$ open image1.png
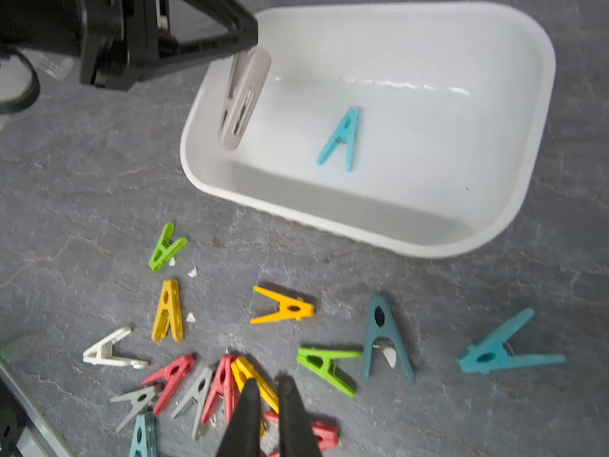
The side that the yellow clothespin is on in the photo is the left.
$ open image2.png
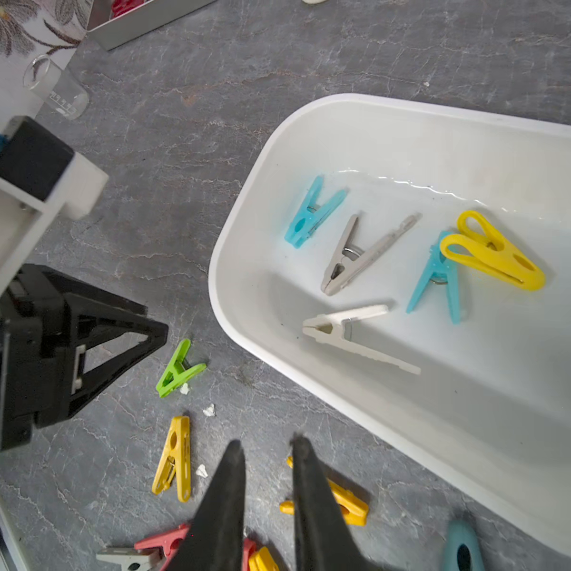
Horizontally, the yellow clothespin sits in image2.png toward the right.
